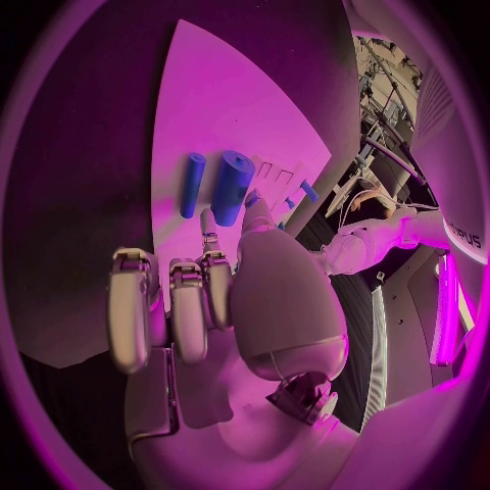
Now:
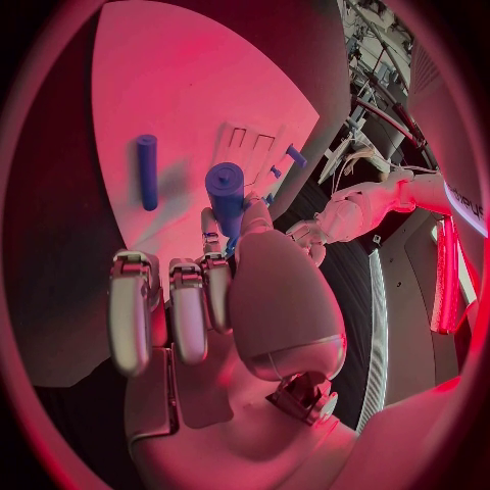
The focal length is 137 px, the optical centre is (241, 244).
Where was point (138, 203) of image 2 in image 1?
[174, 209]
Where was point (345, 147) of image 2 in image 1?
[353, 183]
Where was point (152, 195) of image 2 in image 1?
[191, 205]
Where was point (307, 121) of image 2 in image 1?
[320, 160]
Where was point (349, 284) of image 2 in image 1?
[351, 319]
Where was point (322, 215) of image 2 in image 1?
[328, 248]
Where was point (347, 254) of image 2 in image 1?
[350, 290]
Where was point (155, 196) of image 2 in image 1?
[193, 207]
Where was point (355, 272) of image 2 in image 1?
[358, 308]
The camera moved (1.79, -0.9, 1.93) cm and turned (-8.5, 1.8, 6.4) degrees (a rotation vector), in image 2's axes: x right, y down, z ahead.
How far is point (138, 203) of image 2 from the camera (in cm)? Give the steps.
Match in image 1: (174, 209)
Lens distortion: too large to triangulate
Depth by eye ≈ 10.1 cm
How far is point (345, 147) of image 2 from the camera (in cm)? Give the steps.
Match in image 1: (353, 183)
Lens distortion: too large to triangulate
Depth by eye ≈ 115.6 cm
